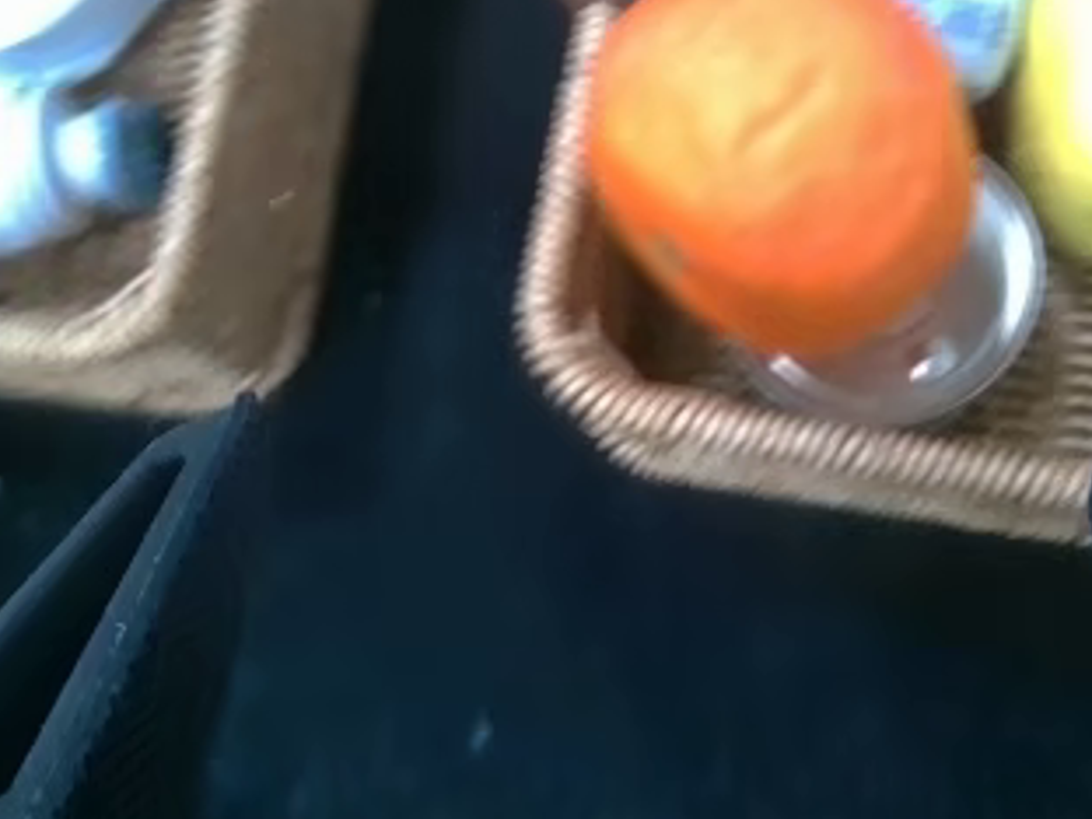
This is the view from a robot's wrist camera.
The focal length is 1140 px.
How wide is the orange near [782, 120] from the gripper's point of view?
about 7.2 cm
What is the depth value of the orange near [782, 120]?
about 18.4 cm
